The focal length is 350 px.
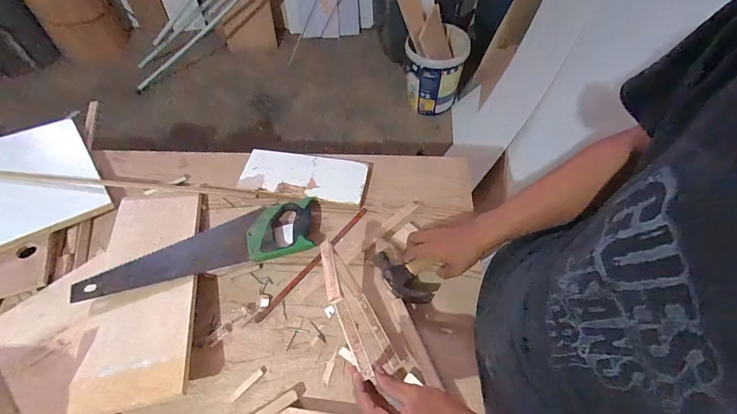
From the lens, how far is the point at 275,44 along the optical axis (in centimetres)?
246.4

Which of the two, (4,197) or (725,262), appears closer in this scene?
(725,262)

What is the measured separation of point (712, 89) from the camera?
24.8 cm

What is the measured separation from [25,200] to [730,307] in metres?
1.10

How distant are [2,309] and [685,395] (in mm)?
962

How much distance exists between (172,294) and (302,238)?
24.9 centimetres

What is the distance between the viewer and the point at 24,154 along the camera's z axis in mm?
825

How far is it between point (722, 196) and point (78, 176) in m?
1.05

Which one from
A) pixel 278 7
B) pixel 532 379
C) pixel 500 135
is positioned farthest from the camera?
pixel 278 7

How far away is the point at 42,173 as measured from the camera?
799mm

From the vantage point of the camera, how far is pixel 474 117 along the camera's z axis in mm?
2030

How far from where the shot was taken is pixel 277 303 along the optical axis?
67.0cm

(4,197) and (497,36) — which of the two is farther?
(497,36)

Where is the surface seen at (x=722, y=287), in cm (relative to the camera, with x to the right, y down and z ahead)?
(22.1, 5.1, 22.0)

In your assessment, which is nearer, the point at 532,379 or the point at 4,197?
the point at 532,379

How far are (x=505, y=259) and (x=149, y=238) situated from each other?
684 mm

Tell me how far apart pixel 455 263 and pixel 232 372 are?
427mm

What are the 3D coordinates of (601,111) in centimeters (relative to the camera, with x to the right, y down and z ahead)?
(72.4, -29.7, 109.3)

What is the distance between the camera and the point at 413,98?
193.0 centimetres

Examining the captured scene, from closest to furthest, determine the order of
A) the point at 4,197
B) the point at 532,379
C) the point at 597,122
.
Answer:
the point at 532,379
the point at 4,197
the point at 597,122

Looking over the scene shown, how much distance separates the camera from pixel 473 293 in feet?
2.17

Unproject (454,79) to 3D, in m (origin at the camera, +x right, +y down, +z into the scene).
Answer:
(0.458, -0.682, 1.876)

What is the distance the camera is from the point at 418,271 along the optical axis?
65.5cm
